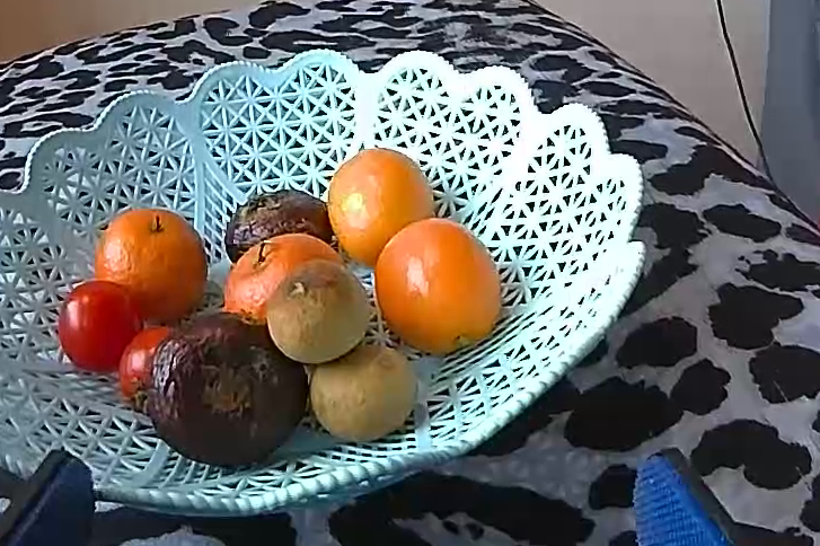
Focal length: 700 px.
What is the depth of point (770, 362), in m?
0.187
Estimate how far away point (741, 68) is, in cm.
122.8
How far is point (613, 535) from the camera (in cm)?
15.3
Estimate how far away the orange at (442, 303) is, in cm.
20.5
